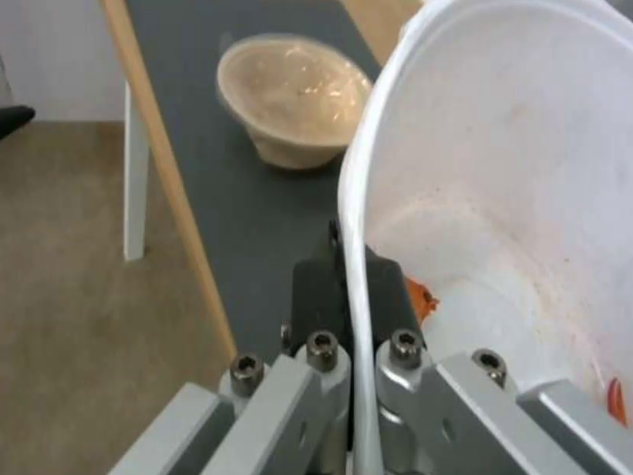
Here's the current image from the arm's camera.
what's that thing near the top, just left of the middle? it's a shiny beige bowl sitting on the dark tabletop.
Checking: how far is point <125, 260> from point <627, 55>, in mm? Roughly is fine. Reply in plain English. approx 1170 mm
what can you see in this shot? gripper, white container, reddish-orange bits, beige bowl, table, floor
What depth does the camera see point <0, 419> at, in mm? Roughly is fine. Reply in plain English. Around 827 mm.
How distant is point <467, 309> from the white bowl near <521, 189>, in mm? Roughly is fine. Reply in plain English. Straight line: 58 mm.
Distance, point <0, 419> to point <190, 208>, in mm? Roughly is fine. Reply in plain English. Best guess: 792 mm.
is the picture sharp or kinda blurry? a bit soft and blurry
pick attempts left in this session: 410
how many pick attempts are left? 410 attempts
